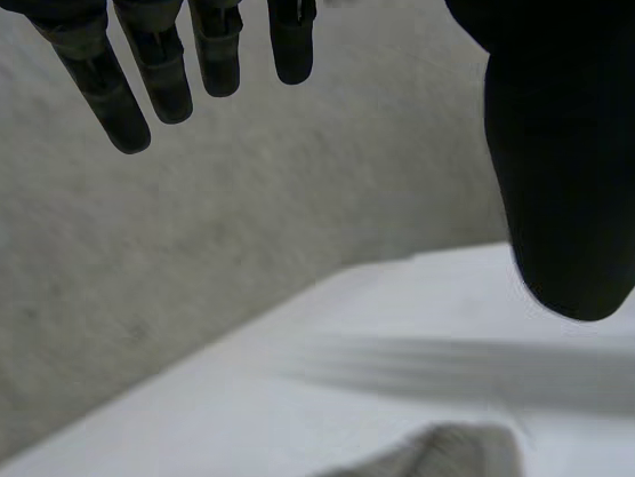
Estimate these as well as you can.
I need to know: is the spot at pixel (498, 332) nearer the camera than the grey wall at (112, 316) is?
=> Yes
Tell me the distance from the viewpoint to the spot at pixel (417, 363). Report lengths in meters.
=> Looks like 0.405 meters.
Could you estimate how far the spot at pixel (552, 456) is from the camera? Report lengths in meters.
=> It's roughly 0.246 meters from the lens.
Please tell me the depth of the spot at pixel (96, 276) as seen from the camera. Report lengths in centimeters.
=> About 59.8 centimeters from the camera.
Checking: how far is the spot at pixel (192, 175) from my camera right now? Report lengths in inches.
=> Its depth is about 28.3 inches.
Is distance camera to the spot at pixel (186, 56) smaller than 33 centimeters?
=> No
